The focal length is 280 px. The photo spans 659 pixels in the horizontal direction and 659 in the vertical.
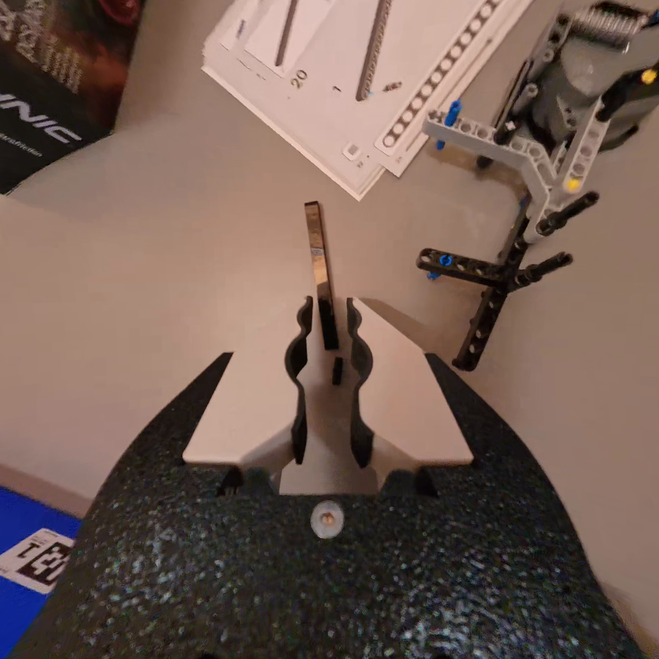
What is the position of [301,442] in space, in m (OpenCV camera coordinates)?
(-0.008, 0.031, 0.077)

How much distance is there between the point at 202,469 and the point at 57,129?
0.725ft

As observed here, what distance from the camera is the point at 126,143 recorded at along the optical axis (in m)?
0.176

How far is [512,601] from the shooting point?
0.041 meters

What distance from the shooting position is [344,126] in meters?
0.160

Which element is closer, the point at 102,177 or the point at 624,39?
the point at 624,39

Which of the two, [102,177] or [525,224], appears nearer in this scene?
[525,224]

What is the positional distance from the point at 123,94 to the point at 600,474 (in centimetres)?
36.4

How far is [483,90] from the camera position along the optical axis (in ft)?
0.497

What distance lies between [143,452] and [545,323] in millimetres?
190

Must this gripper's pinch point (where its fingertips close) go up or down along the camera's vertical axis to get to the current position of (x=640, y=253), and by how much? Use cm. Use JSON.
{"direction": "up", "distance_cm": 2.6}

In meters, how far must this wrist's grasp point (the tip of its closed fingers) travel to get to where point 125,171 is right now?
0.158

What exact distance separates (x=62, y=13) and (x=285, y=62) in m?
0.107

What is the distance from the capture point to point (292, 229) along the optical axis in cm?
16.8

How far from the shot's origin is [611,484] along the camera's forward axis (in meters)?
0.155

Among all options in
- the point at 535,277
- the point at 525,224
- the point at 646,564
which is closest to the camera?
the point at 535,277

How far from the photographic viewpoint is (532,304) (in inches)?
6.09

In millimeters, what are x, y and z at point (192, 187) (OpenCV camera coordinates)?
(-85, -88, 173)

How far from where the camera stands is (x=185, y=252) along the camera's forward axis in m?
0.176

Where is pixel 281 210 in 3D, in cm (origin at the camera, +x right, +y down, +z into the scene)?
(-2.9, -7.2, 16.8)

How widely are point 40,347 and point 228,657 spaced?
0.244 metres

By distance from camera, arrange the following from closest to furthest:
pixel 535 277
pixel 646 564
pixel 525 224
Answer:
pixel 535 277, pixel 525 224, pixel 646 564

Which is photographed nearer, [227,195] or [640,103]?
[640,103]

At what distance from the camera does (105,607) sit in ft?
0.132

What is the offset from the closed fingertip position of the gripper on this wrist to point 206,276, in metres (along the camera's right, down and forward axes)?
(-0.078, -0.019, 0.023)

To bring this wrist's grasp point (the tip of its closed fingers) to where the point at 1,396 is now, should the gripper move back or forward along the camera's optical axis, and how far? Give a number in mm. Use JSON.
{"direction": "forward", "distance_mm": 44}

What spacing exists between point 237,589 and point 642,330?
21.5 cm
